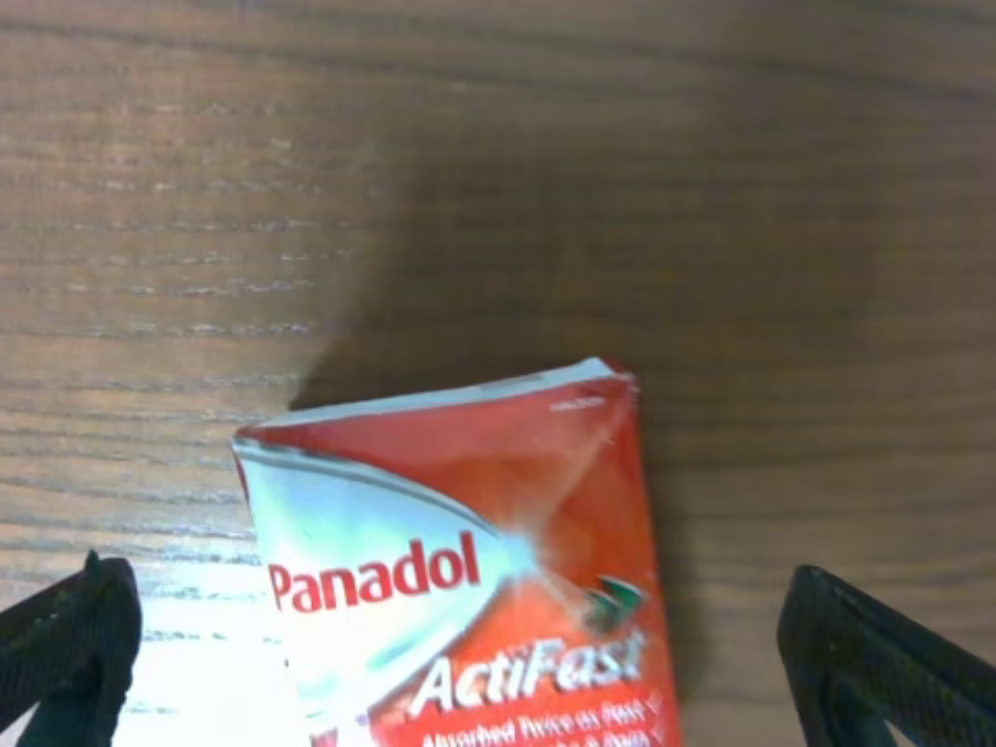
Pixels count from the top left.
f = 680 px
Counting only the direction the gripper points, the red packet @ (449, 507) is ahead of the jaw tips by 2.0 cm.
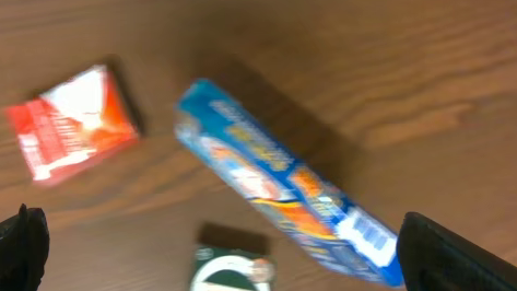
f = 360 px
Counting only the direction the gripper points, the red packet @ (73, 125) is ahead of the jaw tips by 17.8 cm.
